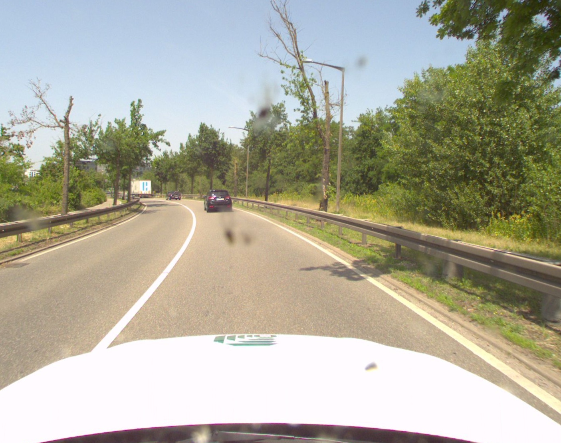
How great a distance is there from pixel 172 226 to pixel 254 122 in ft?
42.5

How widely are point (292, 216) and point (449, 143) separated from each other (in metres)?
8.28

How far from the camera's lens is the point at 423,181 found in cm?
1821

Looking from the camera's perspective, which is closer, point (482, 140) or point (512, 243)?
point (512, 243)

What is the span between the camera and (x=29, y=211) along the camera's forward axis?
18.4 metres

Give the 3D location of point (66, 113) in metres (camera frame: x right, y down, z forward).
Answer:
(-8.62, -4.26, 14.38)

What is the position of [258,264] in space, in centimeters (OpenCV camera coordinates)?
(-50, 87, 815)

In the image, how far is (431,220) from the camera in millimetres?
17199

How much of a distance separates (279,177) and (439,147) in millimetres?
43398

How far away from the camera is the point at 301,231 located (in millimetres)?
13996

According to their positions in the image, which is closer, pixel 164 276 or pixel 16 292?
pixel 16 292

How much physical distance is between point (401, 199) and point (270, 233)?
37.0 feet

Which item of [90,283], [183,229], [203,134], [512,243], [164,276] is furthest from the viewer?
[203,134]

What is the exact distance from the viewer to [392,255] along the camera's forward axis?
8.78 metres

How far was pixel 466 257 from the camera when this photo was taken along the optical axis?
5515mm

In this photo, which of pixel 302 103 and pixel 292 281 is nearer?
pixel 292 281

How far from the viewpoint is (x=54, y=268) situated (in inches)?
304

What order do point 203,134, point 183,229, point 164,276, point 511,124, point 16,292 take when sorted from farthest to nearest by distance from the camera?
point 203,134 → point 183,229 → point 511,124 → point 164,276 → point 16,292

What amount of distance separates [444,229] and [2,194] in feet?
63.9

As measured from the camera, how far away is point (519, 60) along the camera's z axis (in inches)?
202

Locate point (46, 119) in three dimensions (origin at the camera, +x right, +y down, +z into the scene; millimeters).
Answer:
(-9862, -4194, 15017)

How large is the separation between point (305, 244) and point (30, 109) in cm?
1270

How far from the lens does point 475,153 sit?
16.5 meters
